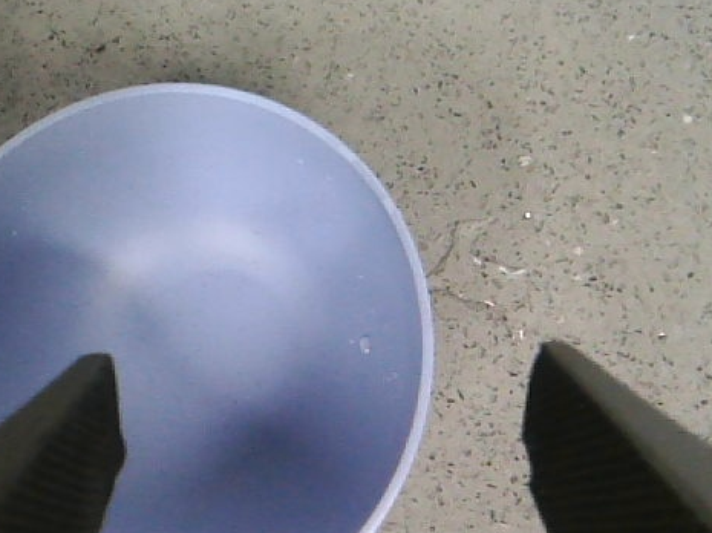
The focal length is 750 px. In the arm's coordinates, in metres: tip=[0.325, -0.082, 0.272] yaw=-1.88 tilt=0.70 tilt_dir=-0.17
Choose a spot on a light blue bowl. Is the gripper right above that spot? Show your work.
Light blue bowl: at (186, 230)
Where the gripper would land: (378, 427)
Offset right in the image ≈ -0.069 m
Offset up in the image ≈ 0.075 m
Image right, in the arm's axes = (cos(yaw), sin(yaw)) = (cos(-1.88), sin(-1.88)) = (-0.304, -0.953)
Image up, in the arm's axes = (-sin(yaw), cos(yaw)) = (0.953, -0.304)
Move = offset right × image right + offset up × image up = -0.069 × (-0.304, -0.953) + 0.075 × (0.953, -0.304) = (0.092, 0.043) m
New position = tip + move = (0.325, -0.082) + (0.092, 0.043) = (0.417, -0.039) m
Length of the move = √(0.092² + 0.043²) = 0.102 m
Lined up (within 0.02 m)? 0.102 ≥ 0.02, so no
